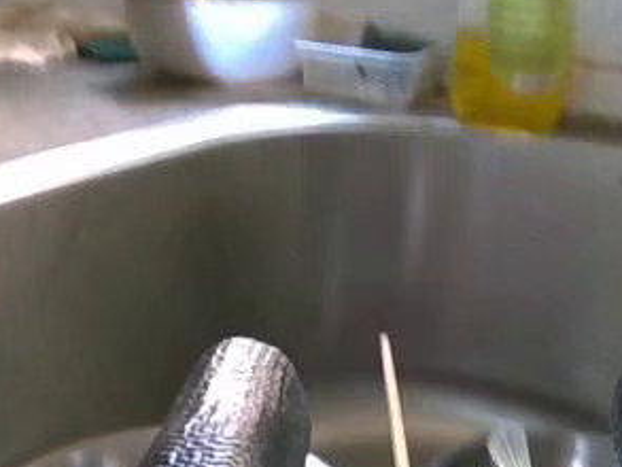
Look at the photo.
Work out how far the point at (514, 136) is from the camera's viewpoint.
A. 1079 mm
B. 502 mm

B

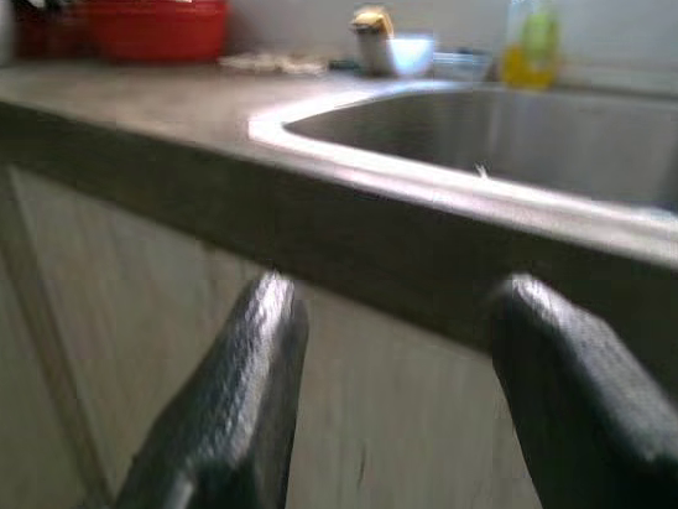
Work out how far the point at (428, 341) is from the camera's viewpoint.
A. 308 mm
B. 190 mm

A

